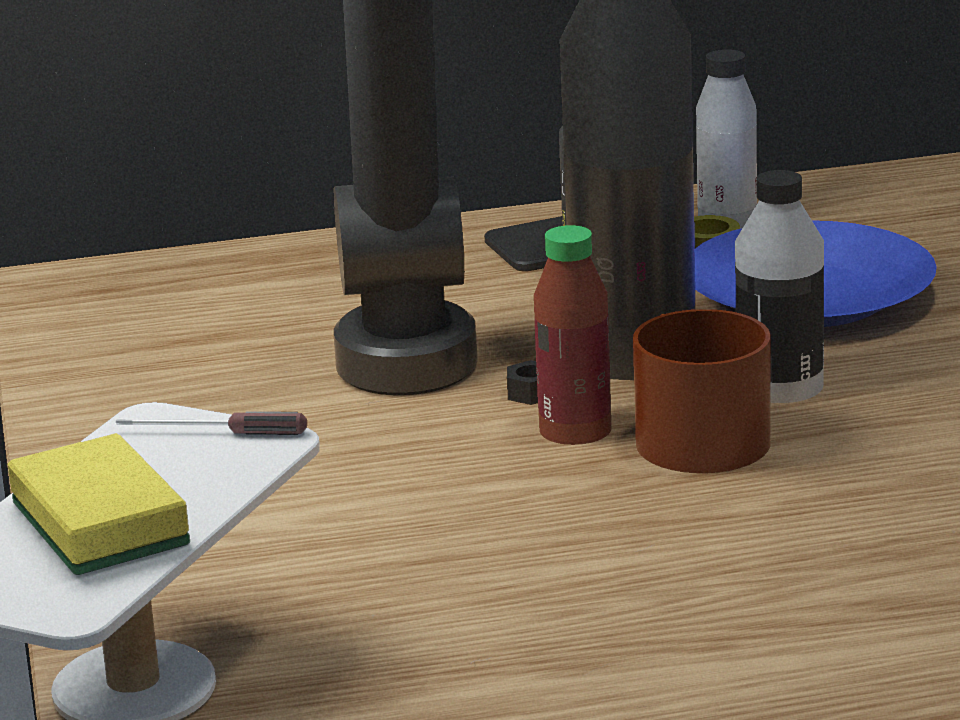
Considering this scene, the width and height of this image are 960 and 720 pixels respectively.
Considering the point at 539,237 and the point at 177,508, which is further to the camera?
the point at 539,237

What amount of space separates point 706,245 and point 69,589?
2.509 ft

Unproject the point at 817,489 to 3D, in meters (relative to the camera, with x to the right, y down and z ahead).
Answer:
(0.213, 0.082, 1.732)

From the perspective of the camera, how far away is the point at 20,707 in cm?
310.1

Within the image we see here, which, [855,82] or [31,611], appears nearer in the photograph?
[31,611]

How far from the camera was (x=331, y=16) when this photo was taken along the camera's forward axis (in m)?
2.369

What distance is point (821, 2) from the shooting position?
2.458m

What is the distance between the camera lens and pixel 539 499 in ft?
5.702

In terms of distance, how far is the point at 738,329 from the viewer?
1801 mm

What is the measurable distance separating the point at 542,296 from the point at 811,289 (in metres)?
0.186

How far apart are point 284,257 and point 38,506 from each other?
0.691 m

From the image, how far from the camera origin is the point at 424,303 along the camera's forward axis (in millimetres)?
1885

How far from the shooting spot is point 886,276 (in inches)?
79.56

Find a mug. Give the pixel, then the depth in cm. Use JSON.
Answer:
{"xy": [702, 397], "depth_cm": 173.8}

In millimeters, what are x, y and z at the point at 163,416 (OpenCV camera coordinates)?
(-185, 33, 1607)

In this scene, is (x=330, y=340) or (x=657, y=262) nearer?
(x=657, y=262)

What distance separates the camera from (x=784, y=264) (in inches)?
71.19

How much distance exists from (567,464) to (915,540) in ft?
0.793
